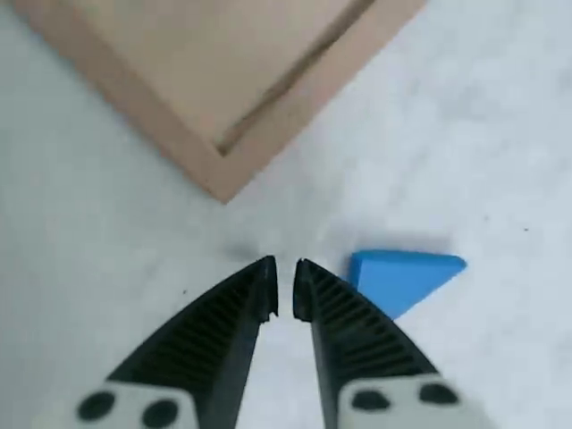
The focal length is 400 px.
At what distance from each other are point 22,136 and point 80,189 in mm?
21

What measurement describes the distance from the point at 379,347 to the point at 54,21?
0.361ft

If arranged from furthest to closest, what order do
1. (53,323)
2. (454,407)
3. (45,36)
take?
(53,323) > (45,36) > (454,407)

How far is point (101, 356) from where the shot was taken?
5.20 inches

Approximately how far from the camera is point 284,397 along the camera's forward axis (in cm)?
13.8

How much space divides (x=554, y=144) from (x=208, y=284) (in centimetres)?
11.3

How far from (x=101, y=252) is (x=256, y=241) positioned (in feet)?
0.156

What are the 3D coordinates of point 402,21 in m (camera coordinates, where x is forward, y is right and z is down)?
(0.109, 0.029, -0.052)

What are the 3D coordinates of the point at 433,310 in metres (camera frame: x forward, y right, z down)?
(0.132, 0.045, 0.031)

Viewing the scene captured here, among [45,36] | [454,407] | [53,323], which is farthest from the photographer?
[53,323]

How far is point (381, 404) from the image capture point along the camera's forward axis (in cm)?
7.3

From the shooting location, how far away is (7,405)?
0.136 meters

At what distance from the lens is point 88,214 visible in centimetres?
12.1

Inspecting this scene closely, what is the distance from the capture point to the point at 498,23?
112 mm

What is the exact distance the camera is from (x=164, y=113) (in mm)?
108

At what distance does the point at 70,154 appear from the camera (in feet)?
0.380

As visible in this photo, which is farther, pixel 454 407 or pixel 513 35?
pixel 513 35

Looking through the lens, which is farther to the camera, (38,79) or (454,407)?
(38,79)

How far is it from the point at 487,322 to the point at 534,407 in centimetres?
4.1

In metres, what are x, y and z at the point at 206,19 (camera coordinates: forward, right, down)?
(0.108, -0.024, -0.052)

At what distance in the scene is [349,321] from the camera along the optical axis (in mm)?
97

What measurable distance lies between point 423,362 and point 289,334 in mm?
57
